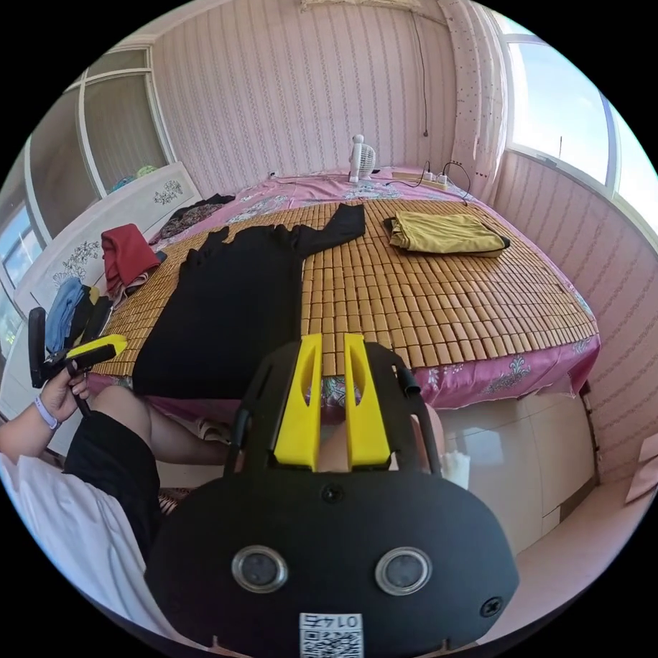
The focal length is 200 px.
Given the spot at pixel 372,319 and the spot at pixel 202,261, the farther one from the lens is the spot at pixel 202,261.
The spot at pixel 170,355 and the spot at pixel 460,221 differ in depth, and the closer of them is the spot at pixel 170,355.
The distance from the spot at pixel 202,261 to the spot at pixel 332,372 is fifty-three centimetres.
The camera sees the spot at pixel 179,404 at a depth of thirty-six centimetres.
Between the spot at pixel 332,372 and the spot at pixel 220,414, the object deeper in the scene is the spot at pixel 220,414.
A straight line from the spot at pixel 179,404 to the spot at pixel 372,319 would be forty-five centimetres long.
